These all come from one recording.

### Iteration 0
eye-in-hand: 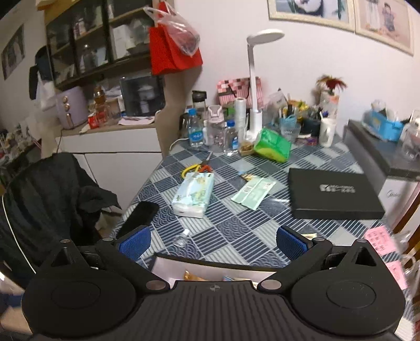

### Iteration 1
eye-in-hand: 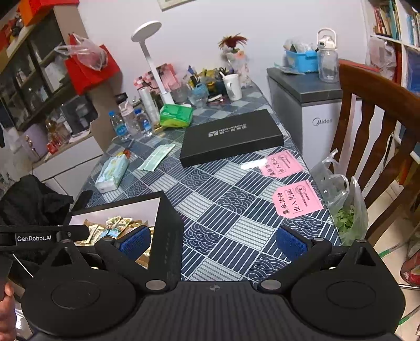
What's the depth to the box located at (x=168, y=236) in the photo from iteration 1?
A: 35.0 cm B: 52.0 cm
A: 35.0 cm
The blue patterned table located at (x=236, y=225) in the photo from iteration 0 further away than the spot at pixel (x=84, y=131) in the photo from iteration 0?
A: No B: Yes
A: No
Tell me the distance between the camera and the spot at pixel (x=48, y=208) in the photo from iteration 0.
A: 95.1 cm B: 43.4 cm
B: 43.4 cm
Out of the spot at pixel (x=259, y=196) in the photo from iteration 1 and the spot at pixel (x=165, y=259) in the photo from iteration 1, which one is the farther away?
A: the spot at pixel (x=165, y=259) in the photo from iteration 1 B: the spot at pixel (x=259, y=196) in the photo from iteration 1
B: the spot at pixel (x=259, y=196) in the photo from iteration 1
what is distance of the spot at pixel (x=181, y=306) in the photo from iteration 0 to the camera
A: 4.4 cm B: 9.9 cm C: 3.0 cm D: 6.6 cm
A: 4.4 cm
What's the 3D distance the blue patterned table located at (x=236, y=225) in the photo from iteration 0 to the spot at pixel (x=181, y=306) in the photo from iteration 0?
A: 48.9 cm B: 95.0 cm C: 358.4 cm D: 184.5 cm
A: 48.9 cm
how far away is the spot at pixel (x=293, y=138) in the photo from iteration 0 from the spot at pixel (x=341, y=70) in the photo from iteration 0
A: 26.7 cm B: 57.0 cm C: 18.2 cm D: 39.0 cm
B: 57.0 cm
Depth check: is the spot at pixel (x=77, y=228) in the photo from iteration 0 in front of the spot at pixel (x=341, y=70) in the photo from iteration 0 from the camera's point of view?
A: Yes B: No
A: Yes
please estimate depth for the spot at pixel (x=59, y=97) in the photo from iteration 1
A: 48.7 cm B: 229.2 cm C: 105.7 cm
C: 105.7 cm
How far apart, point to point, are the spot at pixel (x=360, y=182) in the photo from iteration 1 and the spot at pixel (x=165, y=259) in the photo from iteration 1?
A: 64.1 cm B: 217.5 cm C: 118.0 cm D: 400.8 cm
A: 64.1 cm
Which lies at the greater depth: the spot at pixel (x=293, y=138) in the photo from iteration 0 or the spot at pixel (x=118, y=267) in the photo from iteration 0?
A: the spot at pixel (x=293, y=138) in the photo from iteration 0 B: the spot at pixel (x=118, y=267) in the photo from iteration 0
A: the spot at pixel (x=293, y=138) in the photo from iteration 0
